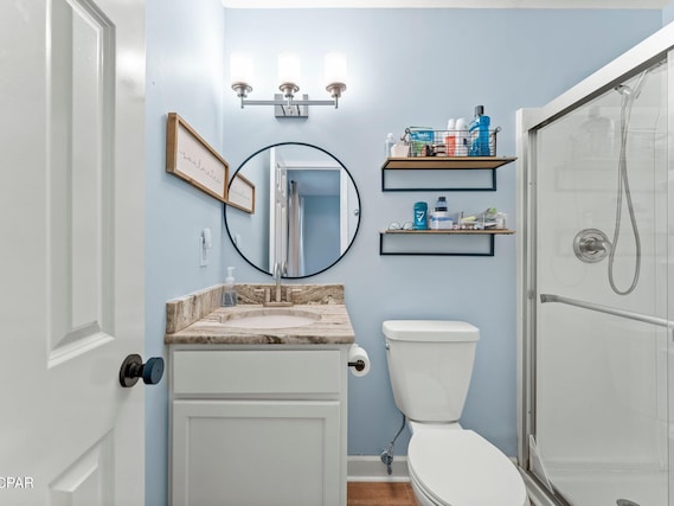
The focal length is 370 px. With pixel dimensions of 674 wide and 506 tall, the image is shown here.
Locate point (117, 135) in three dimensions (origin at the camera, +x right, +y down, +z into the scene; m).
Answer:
(-0.35, -0.19, 0.59)

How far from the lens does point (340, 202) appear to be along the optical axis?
1.85 m

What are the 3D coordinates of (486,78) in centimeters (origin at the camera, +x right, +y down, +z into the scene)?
(73, -86, 186)

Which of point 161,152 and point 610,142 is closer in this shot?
point 161,152

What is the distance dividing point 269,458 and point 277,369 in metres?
0.28

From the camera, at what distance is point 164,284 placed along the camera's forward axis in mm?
1140

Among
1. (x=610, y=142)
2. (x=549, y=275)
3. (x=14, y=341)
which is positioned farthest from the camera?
(x=549, y=275)

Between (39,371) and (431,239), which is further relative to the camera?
(431,239)

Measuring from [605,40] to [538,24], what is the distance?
13.5 inches

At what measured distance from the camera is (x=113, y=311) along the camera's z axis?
59 cm

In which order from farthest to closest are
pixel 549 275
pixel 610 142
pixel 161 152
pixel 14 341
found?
pixel 549 275, pixel 610 142, pixel 161 152, pixel 14 341

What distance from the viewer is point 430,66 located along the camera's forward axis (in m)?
1.86

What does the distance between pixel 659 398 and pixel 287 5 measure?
217cm

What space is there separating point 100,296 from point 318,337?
0.70 m

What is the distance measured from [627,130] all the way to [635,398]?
0.88m

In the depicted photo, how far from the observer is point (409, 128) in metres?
1.72

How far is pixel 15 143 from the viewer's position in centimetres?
40

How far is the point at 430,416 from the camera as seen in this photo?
5.31 feet

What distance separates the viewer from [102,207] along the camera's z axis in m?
0.57

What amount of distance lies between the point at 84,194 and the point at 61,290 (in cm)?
14

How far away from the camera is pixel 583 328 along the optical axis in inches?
58.9

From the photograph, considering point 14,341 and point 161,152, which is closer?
point 14,341

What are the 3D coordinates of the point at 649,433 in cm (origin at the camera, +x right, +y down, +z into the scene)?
(98, 56, 120)
